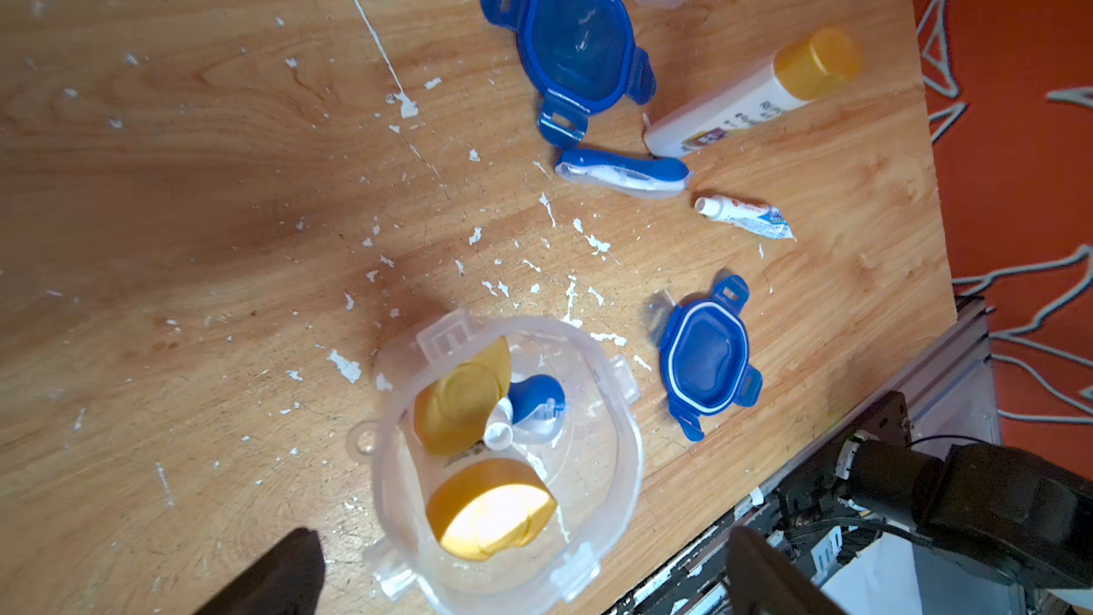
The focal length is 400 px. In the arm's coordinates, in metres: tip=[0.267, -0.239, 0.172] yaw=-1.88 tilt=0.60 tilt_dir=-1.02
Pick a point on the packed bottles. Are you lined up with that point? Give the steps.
Packed bottles: at (488, 519)
Where the gripper would land, going straight down: (480, 491)
Gap right in the image ≈ 0.003 m
Gap up in the image ≈ -0.009 m
Image right, in the arm's axes = (cos(yaw), sin(yaw)) = (cos(-1.88), sin(-1.88)) = (-0.304, -0.953)
Image up, in the arm's axes = (-sin(yaw), cos(yaw)) = (0.953, -0.304)
Move = gap right × image right + gap up × image up = 0.003 × (-0.304, -0.953) + (-0.009) × (0.953, -0.304) = (-0.009, 0.000) m
Target = tip + move = (0.267, -0.239) + (-0.009, 0.000) = (0.258, -0.239) m
Length of the move = √((-0.009)² + 0.000²) = 0.009 m
Lined up (within 0.02 m)? 0.009 < 0.02, so yes
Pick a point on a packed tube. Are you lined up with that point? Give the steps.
Packed tube: at (499, 434)
Where the gripper would land, going straight down: (480, 491)
Gap right in the image ≈ 0.009 m
Gap up in the image ≈ 0.013 m
Image right, in the arm's axes = (cos(yaw), sin(yaw)) = (cos(-1.88), sin(-1.88)) = (-0.304, -0.953)
Image up, in the arm's axes = (-sin(yaw), cos(yaw)) = (0.953, -0.304)
Move = gap right × image right + gap up × image up = 0.009 × (-0.304, -0.953) + 0.013 × (0.953, -0.304) = (0.010, -0.013) m
Target = tip + move = (0.267, -0.239) + (0.010, -0.013) = (0.277, -0.252) m
Length of the move = √(0.010² + (-0.013)²) = 0.016 m
Lined up (within 0.02 m)? 0.016 < 0.02, so yes
